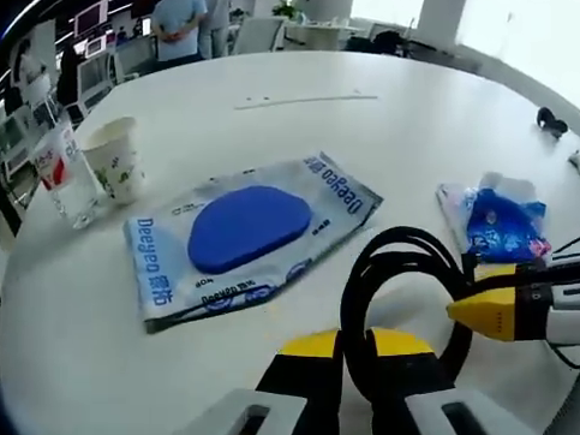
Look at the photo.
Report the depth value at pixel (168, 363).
14.2 cm
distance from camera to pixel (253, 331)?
16.1 cm
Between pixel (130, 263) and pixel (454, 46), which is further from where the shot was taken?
pixel (454, 46)
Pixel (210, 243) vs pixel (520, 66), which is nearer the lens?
pixel (210, 243)
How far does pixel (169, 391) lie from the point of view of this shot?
12.8 cm
